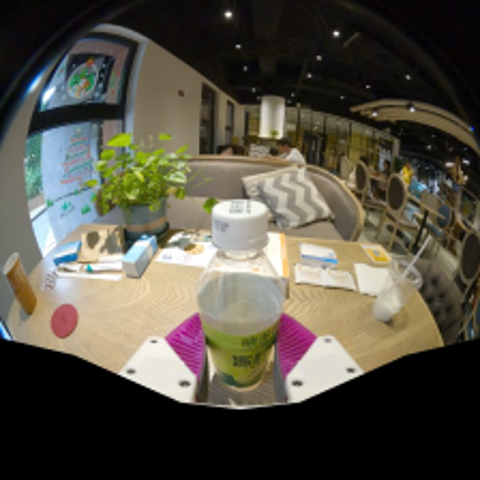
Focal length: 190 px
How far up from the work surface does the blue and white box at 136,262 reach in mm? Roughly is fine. About 40 millimetres.
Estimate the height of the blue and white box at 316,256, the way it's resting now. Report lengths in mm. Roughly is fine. About 24 millimetres.
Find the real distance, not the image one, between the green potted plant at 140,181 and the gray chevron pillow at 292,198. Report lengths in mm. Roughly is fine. About 948 millimetres.
